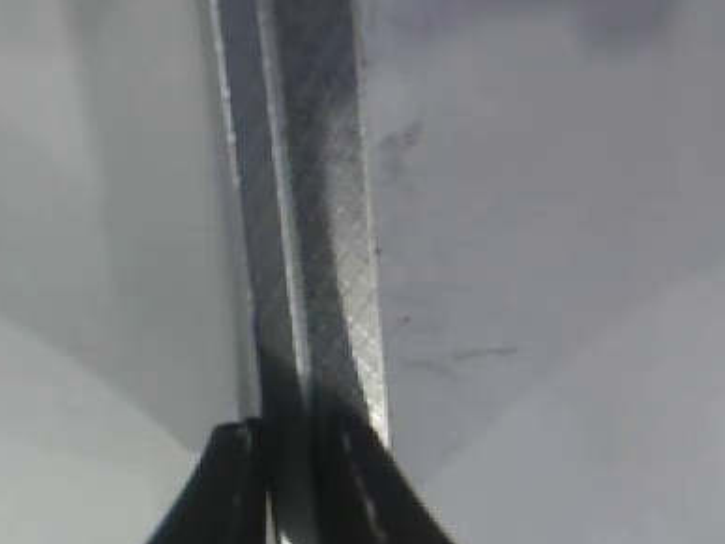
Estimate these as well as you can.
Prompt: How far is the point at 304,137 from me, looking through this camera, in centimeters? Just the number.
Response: 11.3

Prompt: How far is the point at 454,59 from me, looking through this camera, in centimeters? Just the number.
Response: 11.5

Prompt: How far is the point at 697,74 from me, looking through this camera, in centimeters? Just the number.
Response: 12.2

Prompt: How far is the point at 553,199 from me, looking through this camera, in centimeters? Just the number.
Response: 12.4

